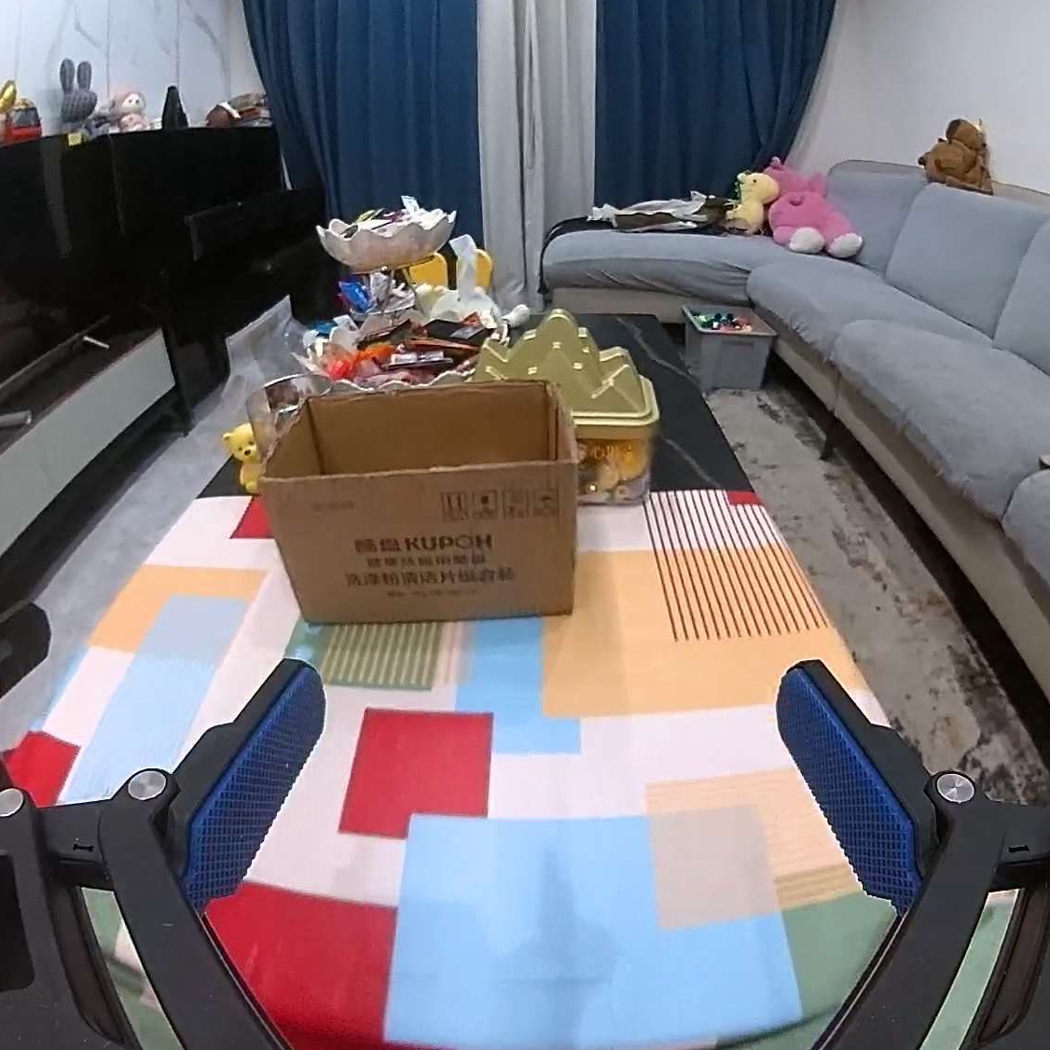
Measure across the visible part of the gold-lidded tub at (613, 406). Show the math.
True span ≈ 19.5 cm
Edge pixels: (523, 335), (650, 477)
Apparent span = sqrt((650 - 523)^2 + (477 - 335)^2) = 191 px
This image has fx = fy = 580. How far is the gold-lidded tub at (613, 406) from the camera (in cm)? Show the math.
Depth = focal length * true span / apparent span = 580 * 19.5 / 191 = 59.2 cm
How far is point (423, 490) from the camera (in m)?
0.396
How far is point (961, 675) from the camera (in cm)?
82.6
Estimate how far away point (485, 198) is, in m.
2.465
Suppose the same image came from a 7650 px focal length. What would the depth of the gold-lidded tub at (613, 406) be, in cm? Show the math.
Depth = focal length * true span / apparent span = 7650 * 19.5 / 191 = 781.0 cm
